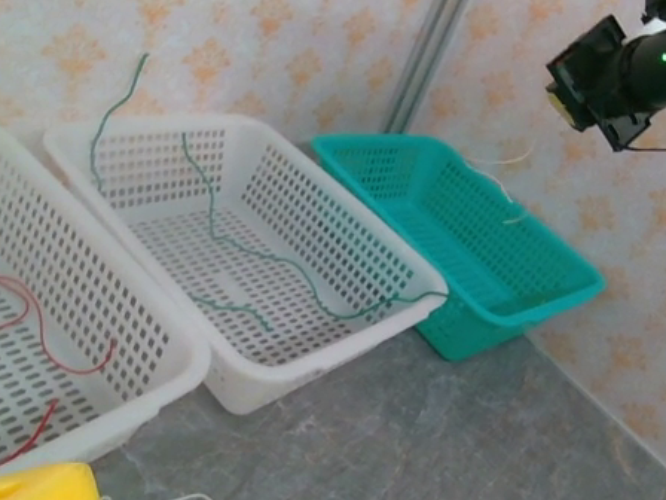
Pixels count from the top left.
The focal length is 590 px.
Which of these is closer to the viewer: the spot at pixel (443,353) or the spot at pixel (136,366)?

spot at pixel (136,366)

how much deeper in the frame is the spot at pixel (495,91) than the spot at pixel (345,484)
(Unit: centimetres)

33.3

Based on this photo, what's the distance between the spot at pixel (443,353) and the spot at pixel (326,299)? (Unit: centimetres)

14.6

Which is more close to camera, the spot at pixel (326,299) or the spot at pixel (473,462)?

spot at pixel (473,462)

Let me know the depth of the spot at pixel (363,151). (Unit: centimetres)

80.3

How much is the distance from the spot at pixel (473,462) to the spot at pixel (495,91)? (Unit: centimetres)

51.4

